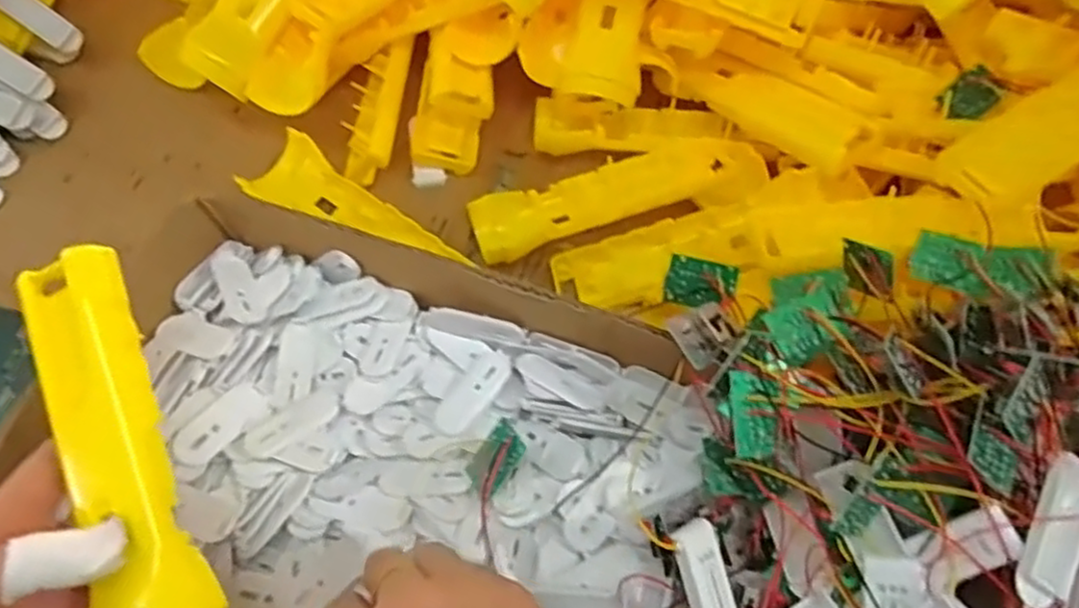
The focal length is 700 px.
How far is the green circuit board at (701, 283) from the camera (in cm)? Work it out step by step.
Edges: (664, 276), (736, 290)
True size: about 3.7 cm
Size in pixels = sqrt((736 - 664)^2 + (290 - 276)^2) = 73 px
Depth = focal length * true size / size in pixels = 700 * 3.7 / 73 = 35.5 cm
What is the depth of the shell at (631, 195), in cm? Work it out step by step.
Edges: (474, 233), (759, 155)
True size: about 19.0 cm
Size in pixels = sqrt((759 - 474)^2 + (233 - 155)^2) = 295 px
Depth = focal length * true size / size in pixels = 700 * 19.0 / 295 = 45.1 cm
